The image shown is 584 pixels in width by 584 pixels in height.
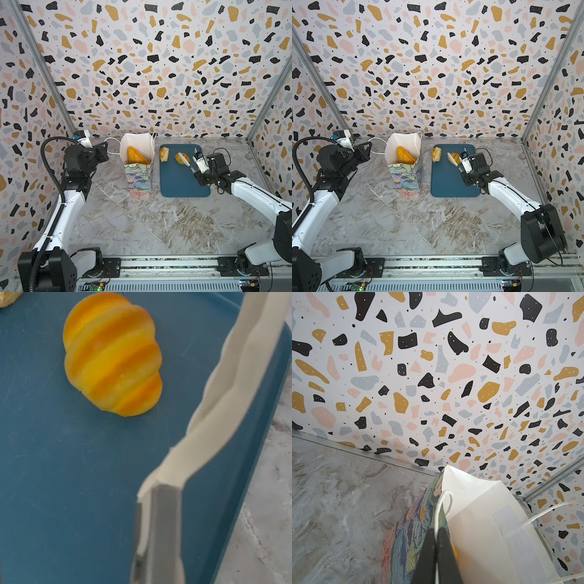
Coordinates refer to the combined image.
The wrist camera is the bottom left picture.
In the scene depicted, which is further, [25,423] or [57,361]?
[57,361]

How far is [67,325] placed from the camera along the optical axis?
0.774 feet

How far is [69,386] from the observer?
25.6 centimetres

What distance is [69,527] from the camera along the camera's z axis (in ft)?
0.710

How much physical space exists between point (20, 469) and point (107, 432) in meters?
0.070

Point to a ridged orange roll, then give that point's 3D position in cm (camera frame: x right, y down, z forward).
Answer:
(111, 354), at (-2.4, -4.9, 22.5)

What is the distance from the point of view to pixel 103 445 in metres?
0.247

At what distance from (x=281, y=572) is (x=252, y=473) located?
72mm

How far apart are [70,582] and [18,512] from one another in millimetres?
56

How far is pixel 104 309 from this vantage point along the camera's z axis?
0.235 m

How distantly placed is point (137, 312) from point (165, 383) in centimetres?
6.5

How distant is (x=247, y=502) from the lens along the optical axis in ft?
0.910

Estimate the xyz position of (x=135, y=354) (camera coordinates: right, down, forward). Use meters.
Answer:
(-0.010, -0.050, 0.232)

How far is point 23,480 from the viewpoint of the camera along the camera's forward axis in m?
0.217

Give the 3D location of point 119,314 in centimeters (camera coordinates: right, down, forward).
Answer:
(-2.0, -7.3, 23.0)

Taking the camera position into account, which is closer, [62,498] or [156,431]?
[62,498]

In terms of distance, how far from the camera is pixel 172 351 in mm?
301
